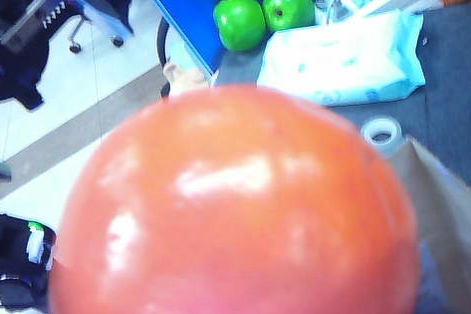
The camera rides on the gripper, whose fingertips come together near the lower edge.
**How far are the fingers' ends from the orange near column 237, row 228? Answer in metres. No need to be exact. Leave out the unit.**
0.04

